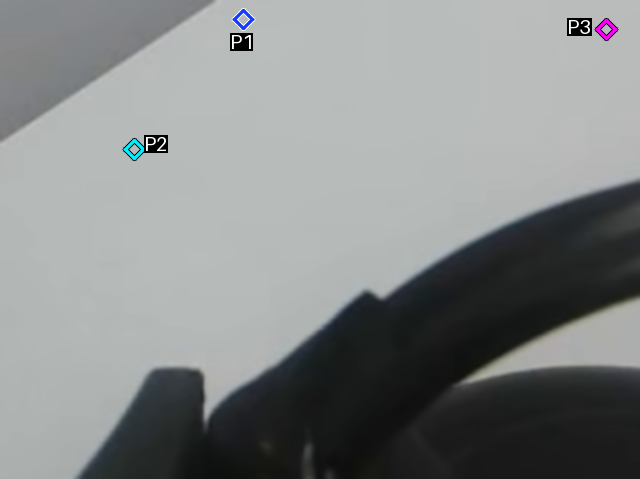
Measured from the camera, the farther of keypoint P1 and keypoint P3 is keypoint P1.
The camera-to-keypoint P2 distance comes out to 46.7 centimetres.
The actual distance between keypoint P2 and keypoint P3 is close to 17.5 centimetres.
